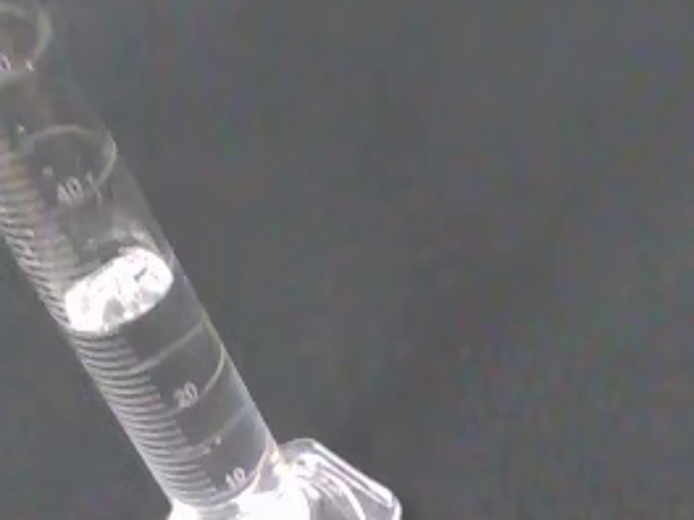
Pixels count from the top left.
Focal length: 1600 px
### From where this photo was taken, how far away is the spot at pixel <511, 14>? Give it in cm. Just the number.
48.4

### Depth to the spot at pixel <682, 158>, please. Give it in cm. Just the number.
41.9

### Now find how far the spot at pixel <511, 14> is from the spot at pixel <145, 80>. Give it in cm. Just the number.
12.0

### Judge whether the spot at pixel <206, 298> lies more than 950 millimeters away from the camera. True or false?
False.

